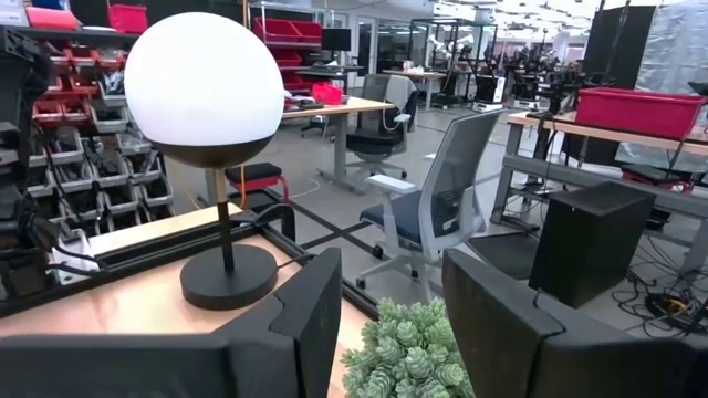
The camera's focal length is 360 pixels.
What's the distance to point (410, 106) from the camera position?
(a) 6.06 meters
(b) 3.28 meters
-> (b) 3.28 meters
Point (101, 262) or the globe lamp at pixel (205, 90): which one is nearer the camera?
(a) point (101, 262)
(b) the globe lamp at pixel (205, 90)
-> (b) the globe lamp at pixel (205, 90)
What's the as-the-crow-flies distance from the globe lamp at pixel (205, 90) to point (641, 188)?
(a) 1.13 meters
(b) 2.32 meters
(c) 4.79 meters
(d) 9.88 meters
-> (b) 2.32 meters
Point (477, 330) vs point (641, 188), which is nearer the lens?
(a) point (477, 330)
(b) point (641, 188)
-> (a) point (477, 330)
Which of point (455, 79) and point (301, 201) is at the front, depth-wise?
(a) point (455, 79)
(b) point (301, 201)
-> (b) point (301, 201)
